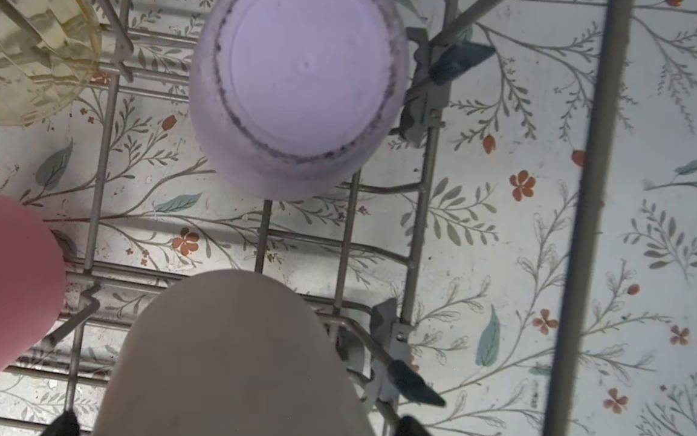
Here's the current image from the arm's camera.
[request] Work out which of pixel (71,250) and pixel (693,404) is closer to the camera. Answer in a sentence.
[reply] Pixel (71,250) and pixel (693,404) differ in depth, and the closer of them is pixel (71,250).
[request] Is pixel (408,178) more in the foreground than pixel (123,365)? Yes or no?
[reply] no
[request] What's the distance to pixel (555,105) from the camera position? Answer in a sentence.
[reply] Along the camera's viewing axis, pixel (555,105) is 12 inches out.
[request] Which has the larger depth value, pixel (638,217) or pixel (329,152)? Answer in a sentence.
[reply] Between pixel (638,217) and pixel (329,152), the object deeper in the scene is pixel (638,217).
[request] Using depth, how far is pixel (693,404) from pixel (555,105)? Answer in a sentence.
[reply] The straight-line distance between pixel (693,404) and pixel (555,105) is 8 inches.
